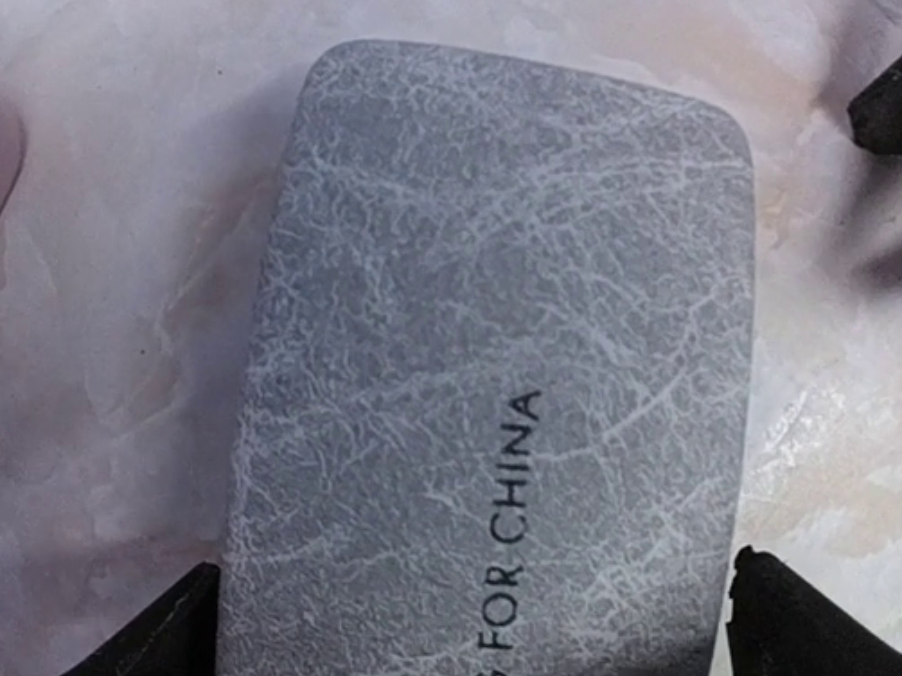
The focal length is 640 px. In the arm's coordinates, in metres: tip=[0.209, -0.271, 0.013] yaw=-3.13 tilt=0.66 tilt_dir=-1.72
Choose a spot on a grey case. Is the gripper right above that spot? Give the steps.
Grey case: at (493, 423)
Spot straight below the gripper: (483, 599)
Error right in the picture ≈ -0.002 m
Error up in the picture ≈ 0.029 m
Picture right, in the arm's axes = (cos(yaw), sin(yaw)) = (cos(-3.13), sin(-3.13)) = (-1.000, -0.012)
Picture up, in the arm's axes = (-sin(yaw), cos(yaw)) = (0.012, -1.000)
Move = error right × picture right + error up × picture up = -0.002 × (-1.000, -0.012) + 0.029 × (0.012, -1.000) = (0.002, -0.029) m
Target = tip + move = (0.209, -0.271) + (0.002, -0.029) = (0.211, -0.300) m
Length of the move = √(0.002² + (-0.029)²) = 0.029 m
Lined up (within 0.02 m)? 0.029 ≥ 0.02, so no
